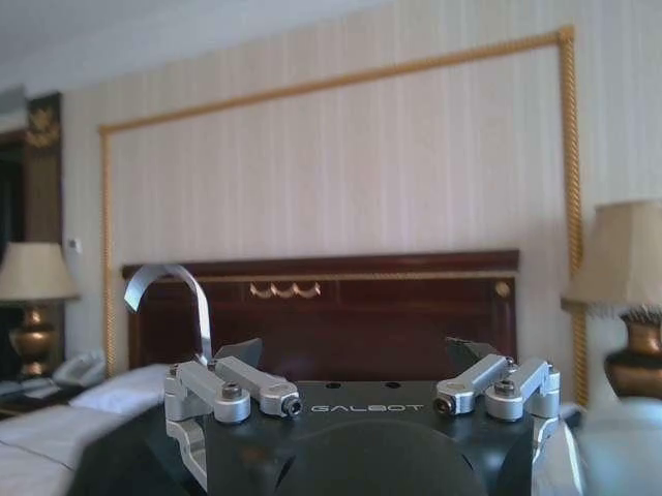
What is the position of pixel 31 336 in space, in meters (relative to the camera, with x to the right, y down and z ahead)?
(-1.618, 0.445, 2.159)

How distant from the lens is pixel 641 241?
3.654 feet

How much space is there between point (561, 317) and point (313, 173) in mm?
1169

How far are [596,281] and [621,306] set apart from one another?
102mm

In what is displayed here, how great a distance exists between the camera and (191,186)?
83.46 inches

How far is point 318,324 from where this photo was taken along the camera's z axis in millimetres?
1785

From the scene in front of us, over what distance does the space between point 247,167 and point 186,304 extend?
75.0 cm

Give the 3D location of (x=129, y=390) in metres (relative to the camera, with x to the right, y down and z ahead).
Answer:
(-0.862, 0.579, 1.709)

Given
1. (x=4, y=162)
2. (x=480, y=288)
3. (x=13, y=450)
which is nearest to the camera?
(x=13, y=450)

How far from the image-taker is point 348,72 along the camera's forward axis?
181.1 centimetres

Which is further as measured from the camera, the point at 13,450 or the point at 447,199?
the point at 447,199

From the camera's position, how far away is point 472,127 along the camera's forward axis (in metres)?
1.616

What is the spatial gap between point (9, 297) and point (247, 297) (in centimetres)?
125.9

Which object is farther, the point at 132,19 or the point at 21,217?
the point at 21,217

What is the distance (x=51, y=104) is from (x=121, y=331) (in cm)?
148.5

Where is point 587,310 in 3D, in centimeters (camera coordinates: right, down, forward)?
(76.3, 17.2, 121.7)

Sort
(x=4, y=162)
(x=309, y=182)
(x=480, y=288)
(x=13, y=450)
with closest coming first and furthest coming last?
(x=13, y=450)
(x=480, y=288)
(x=309, y=182)
(x=4, y=162)

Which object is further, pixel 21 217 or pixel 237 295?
pixel 21 217

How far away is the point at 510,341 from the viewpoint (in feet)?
4.908

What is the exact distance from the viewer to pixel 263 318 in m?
1.890

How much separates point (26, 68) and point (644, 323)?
11.470 ft

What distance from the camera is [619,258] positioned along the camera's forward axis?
1.145m

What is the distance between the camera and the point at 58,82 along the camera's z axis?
250.6 cm
